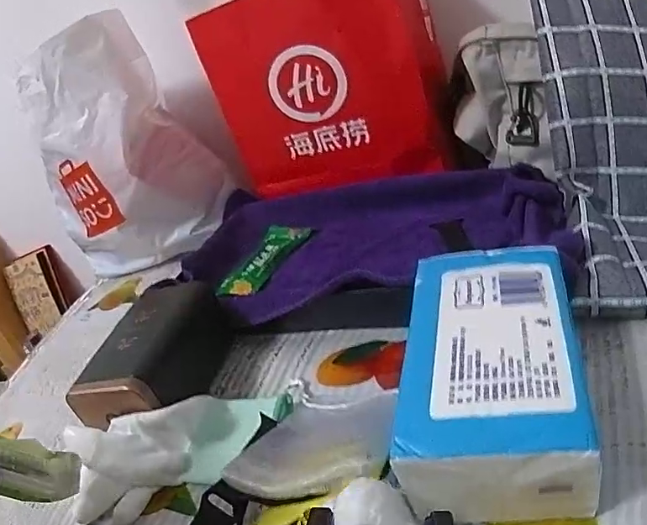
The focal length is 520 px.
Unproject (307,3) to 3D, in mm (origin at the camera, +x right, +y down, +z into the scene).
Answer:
(-22, -263, 476)

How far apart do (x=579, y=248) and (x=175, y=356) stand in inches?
11.35

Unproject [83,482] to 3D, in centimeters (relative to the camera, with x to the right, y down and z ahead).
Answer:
(-16.1, 13.2, 29.0)

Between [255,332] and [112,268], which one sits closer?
[255,332]

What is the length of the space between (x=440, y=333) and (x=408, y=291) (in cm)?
9.4

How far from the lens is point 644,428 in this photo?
22.4 cm

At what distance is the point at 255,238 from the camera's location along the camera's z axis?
577 millimetres

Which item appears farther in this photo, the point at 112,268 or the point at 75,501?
the point at 112,268

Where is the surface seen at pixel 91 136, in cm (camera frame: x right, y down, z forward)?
(-26.0, -15.5, 53.7)

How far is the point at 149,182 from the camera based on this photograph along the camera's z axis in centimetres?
56.2

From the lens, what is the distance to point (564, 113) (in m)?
0.381

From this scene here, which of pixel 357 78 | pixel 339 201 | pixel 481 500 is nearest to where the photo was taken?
pixel 481 500

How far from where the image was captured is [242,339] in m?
0.424

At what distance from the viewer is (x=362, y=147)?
53.9cm

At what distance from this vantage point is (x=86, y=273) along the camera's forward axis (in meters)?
0.960

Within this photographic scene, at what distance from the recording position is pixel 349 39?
48.4 cm

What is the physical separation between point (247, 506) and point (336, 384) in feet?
0.345

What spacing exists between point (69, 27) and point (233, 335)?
1.287 ft

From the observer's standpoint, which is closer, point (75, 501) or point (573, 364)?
point (573, 364)

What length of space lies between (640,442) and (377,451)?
0.458ft

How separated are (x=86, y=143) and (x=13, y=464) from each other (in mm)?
401

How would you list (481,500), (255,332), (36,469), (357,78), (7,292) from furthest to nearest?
1. (7,292)
2. (357,78)
3. (255,332)
4. (36,469)
5. (481,500)

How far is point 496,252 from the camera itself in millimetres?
306
